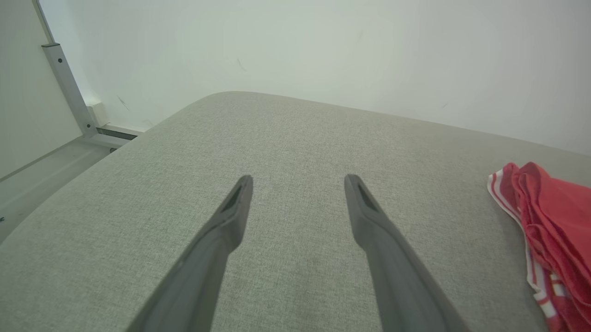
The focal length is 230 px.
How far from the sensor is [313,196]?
239mm

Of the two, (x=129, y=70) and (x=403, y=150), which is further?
(x=129, y=70)

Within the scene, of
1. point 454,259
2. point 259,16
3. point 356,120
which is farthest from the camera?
point 259,16

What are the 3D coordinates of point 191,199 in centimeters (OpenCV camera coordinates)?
(-10.9, 2.5, 23.0)

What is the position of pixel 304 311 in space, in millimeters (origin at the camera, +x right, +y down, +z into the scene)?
(7, 102, 165)

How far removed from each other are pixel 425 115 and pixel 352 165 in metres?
0.465

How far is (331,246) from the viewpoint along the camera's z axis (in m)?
0.200

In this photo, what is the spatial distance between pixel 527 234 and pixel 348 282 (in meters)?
0.176

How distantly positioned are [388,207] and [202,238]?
0.675 ft

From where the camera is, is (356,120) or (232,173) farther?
(356,120)

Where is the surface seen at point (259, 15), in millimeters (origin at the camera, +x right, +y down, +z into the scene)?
(-92, -404, 549)

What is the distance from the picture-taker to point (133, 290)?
0.164 metres

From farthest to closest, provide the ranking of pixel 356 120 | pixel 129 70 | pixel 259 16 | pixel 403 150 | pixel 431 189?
pixel 129 70
pixel 259 16
pixel 356 120
pixel 403 150
pixel 431 189

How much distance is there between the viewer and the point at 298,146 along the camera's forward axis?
1.006 ft

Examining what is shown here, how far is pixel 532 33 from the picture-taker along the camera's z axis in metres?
0.463

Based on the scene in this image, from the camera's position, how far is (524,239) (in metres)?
0.214

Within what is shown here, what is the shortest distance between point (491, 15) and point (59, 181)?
128.6 centimetres

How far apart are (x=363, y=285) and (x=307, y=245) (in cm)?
5.6

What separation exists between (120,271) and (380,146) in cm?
32.4

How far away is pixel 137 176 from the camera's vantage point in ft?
0.834

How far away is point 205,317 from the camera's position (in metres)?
0.061

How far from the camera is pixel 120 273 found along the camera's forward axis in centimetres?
17.3

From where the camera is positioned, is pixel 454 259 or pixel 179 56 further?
pixel 179 56
